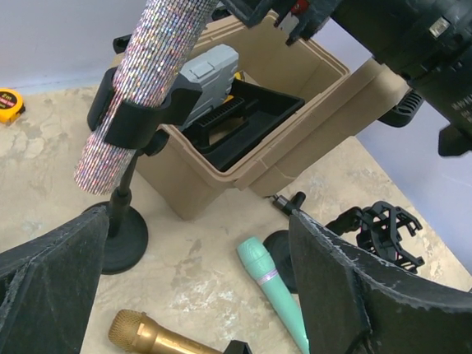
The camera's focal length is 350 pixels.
Looking at the gripper, is the gold microphone at (138, 335) off to its left or its right?
left
i need the depth for the teal microphone at (254, 255)
A rough figure will do.
0.55 m
Please estimate the fingertips' distance from the glittery microphone at (179, 7). A rough figure will do.
0.13 m
